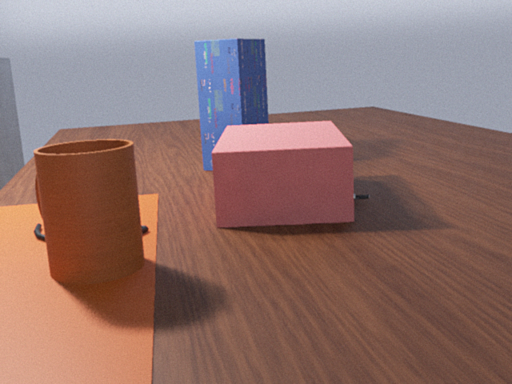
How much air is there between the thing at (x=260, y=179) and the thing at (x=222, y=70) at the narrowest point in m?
0.082 m
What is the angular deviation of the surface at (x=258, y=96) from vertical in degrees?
0 deg
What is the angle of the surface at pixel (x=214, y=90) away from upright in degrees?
0 deg
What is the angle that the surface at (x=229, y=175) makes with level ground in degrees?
90 deg
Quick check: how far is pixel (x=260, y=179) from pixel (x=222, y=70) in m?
0.349 m
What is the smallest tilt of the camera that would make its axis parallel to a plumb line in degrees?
77 deg
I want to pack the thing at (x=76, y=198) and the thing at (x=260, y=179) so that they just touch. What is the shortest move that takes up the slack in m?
0.109 m
